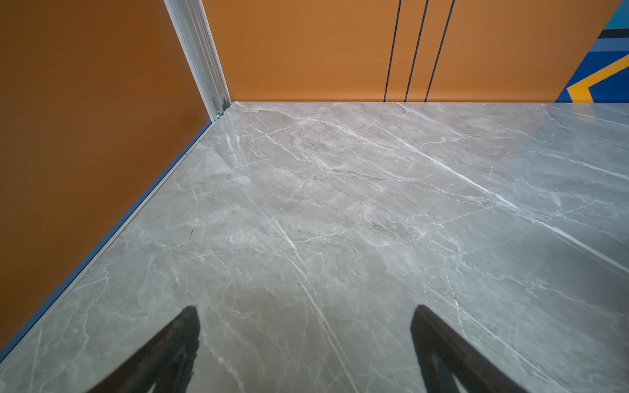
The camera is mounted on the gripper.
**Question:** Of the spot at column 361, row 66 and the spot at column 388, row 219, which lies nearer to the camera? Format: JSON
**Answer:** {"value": "spot at column 388, row 219"}

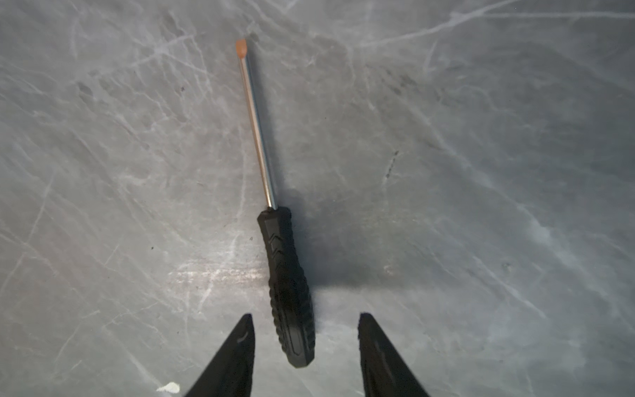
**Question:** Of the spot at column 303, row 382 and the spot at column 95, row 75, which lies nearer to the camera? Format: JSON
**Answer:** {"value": "spot at column 95, row 75"}

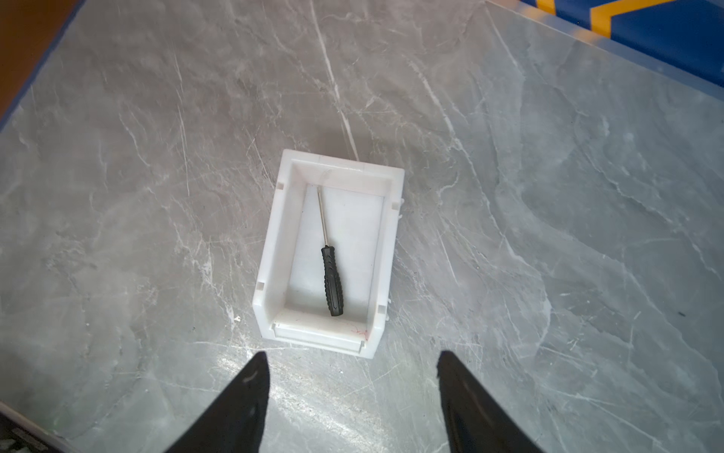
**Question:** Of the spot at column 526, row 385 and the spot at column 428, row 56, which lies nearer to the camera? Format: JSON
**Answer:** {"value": "spot at column 526, row 385"}

